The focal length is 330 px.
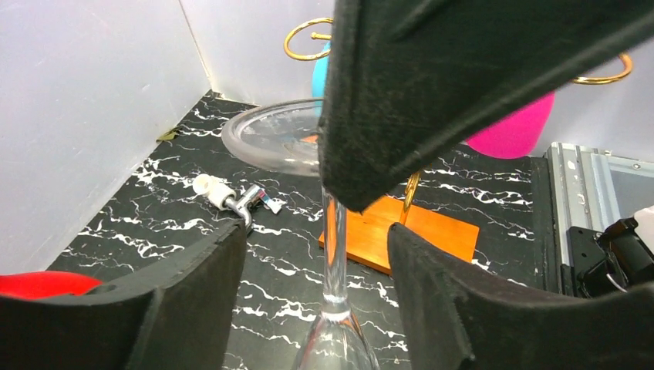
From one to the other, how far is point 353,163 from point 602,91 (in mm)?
651

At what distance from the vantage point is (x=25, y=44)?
432 millimetres

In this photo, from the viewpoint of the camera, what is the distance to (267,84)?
2.426ft

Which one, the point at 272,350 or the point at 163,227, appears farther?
the point at 163,227

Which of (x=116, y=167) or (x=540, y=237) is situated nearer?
(x=540, y=237)

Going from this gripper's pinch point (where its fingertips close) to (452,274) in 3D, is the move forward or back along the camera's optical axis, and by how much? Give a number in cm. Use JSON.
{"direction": "back", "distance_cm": 6.4}

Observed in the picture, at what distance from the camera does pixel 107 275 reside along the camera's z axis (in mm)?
501

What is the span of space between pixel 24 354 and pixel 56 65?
1.915ft

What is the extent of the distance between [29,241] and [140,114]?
0.28 meters

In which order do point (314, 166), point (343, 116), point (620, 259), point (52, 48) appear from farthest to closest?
point (52, 48) > point (620, 259) > point (314, 166) > point (343, 116)

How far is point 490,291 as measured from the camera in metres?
0.07

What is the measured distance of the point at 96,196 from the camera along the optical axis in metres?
0.58

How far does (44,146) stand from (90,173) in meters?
0.09

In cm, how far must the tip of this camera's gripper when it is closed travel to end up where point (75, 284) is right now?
18.8

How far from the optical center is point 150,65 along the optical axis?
2.047ft

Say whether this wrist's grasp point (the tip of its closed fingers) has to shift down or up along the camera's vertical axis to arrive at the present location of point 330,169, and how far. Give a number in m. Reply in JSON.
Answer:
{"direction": "up", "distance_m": 0.022}

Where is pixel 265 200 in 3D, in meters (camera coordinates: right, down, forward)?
(-0.094, 0.020, 0.568)

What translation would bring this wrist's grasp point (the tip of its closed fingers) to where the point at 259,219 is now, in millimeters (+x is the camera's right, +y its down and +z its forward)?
(-99, 34, 404)

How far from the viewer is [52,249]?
20.54 inches

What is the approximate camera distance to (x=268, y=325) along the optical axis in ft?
1.46

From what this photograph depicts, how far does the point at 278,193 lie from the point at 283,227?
7.3 centimetres

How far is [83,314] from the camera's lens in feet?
0.16

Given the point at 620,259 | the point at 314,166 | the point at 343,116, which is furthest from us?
the point at 620,259

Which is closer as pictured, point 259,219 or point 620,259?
point 620,259

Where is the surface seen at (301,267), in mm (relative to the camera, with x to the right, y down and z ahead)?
(-29, 117, 495)

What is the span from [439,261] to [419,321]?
0.02 metres

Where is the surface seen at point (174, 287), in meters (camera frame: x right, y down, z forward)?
(-0.034, 0.023, 0.077)
